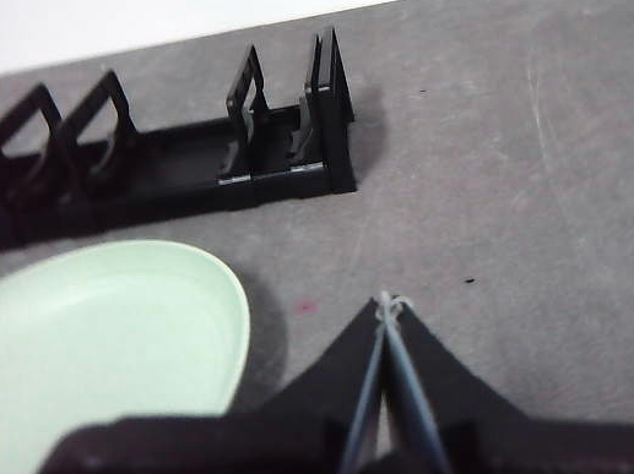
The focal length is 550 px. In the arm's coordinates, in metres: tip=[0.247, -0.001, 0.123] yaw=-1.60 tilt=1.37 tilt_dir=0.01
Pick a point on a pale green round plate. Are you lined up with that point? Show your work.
Pale green round plate: pixel (115, 330)
Where the gripper would land if lowered vertically: below the picture
Offset right in the picture: about -0.172 m
Offset up in the picture: about 0.122 m
Picture right, in the arm's axes = (cos(yaw), sin(yaw)) = (cos(-1.60), sin(-1.60)) = (-0.029, -1.000)
Picture up, in the arm's axes = (-sin(yaw), cos(yaw)) = (1.000, -0.029)
Move = offset right * picture right + offset up * picture up = -0.172 * (-0.029, -1.000) + 0.122 * (1.000, -0.029) = (0.127, 0.168) m
Target = tip + move = (0.247, -0.001) + (0.127, 0.168) = (0.374, 0.167) m
Length of the move = sqrt(0.127^2 + 0.168^2) = 0.211 m
Lined up (within 0.02 m)? 0.211 >= 0.02, so no
